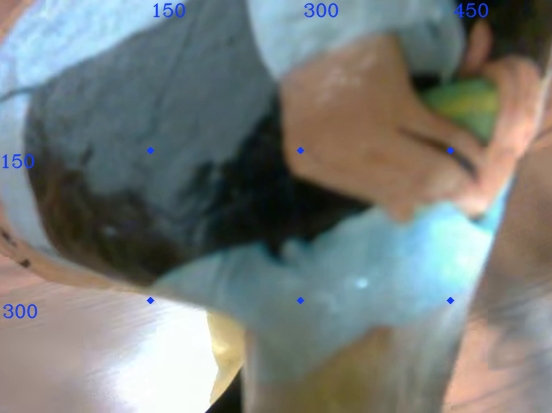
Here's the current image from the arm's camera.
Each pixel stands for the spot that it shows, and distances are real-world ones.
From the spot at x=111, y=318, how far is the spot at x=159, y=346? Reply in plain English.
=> It comes to 4.0 cm.
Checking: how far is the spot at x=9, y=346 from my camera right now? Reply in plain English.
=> Depth: 26.4 cm.
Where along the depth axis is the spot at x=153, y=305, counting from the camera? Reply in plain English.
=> Depth: 28.7 cm.
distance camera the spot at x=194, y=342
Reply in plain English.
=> It's 29.7 cm away.
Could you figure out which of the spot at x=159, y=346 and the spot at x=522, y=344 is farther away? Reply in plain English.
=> The spot at x=522, y=344, it's more distant.
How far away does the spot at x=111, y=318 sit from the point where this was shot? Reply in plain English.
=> It's about 27.9 cm away.
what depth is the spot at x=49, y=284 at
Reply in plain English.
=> 26.7 cm.
